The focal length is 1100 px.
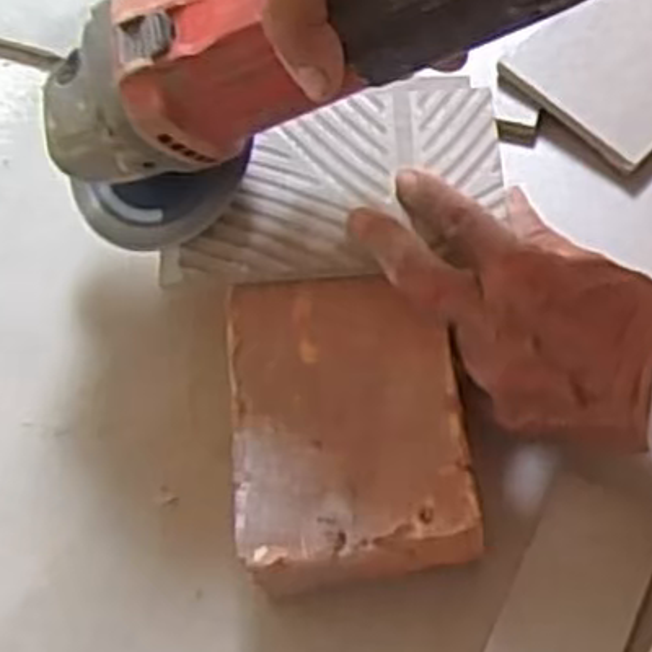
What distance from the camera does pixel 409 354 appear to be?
46.6 cm

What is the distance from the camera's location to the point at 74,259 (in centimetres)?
55.7

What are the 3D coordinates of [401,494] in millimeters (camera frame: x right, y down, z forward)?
(30, 66, 441)

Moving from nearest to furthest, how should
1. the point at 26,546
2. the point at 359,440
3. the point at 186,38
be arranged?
the point at 186,38, the point at 359,440, the point at 26,546

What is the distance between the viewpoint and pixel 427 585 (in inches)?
18.85

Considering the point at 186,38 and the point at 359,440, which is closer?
the point at 186,38

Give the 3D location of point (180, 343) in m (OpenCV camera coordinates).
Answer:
(-0.068, 0.007, 0.530)

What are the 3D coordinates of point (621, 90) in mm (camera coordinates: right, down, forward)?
(154, -123, 557)

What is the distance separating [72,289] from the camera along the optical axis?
1.809 ft

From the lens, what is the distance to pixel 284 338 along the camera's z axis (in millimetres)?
475

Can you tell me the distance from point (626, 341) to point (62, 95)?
0.247 meters

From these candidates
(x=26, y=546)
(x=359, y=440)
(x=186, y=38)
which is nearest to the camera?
(x=186, y=38)

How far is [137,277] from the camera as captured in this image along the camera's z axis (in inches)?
21.49

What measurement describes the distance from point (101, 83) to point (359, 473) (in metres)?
0.181

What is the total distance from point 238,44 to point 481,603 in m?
0.251

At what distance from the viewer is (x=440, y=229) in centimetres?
47.2

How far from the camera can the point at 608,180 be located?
0.545m

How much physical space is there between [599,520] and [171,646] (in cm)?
18.5

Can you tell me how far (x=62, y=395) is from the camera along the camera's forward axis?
0.530 m

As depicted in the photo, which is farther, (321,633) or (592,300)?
(321,633)

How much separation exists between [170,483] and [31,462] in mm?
64

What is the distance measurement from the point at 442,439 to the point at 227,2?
19.0 centimetres

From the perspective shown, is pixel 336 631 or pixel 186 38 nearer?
pixel 186 38
